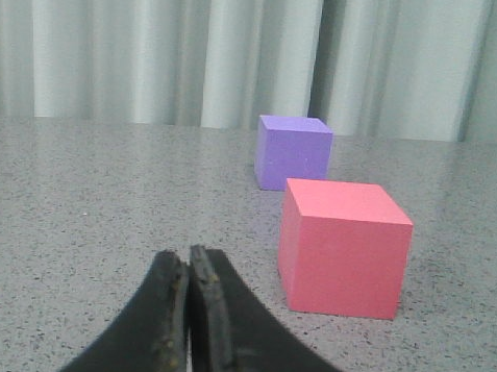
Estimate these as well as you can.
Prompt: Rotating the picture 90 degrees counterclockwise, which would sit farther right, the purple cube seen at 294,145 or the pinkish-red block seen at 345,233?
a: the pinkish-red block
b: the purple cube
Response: a

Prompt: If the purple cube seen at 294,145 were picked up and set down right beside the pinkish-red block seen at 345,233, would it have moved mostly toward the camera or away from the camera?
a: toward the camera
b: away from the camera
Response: a

